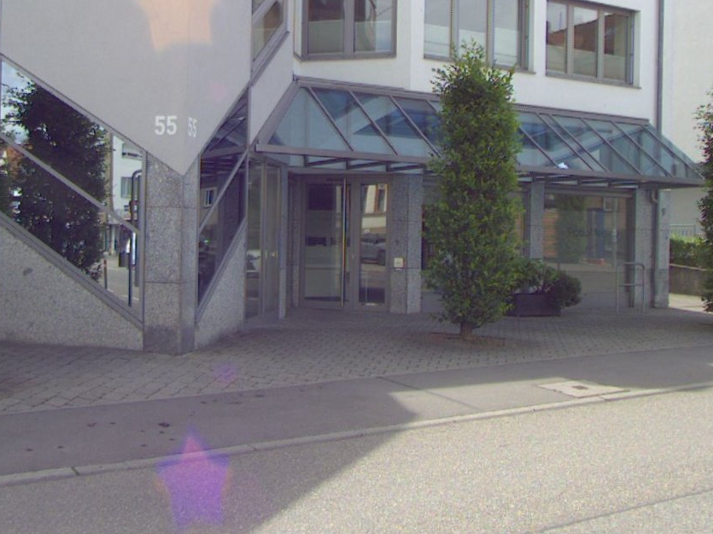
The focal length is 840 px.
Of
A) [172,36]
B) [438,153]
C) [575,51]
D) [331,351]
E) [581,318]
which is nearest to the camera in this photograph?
[172,36]

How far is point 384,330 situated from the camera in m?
11.9

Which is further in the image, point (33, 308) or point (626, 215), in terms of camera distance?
point (626, 215)

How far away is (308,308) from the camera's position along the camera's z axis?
1446 centimetres

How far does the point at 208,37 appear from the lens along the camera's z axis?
31.9 ft

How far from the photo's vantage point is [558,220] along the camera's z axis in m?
39.5

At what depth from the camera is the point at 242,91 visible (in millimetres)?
11180

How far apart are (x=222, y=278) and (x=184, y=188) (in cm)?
173

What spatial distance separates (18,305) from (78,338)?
0.88m

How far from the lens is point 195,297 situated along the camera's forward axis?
31.4 ft

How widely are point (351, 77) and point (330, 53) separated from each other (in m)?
0.67

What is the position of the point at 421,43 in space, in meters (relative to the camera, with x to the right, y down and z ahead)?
(1.16, -3.99, 15.80)

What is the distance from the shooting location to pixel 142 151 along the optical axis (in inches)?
354

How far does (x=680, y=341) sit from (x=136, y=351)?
7524 mm

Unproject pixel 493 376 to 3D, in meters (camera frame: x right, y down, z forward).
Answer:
(1.35, 1.07, 9.00)

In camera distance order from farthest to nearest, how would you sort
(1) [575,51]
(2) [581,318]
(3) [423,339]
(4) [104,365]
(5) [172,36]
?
1. (1) [575,51]
2. (2) [581,318]
3. (3) [423,339]
4. (5) [172,36]
5. (4) [104,365]

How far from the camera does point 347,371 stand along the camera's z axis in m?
8.89

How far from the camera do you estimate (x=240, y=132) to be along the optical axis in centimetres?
1142

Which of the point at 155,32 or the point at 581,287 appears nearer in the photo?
the point at 155,32

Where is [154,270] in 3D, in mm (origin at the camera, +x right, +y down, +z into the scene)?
(-2226, 47, 9067)

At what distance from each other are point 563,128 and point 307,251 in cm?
548

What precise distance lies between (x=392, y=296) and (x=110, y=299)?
7048 millimetres

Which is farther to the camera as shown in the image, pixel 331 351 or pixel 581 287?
pixel 581 287
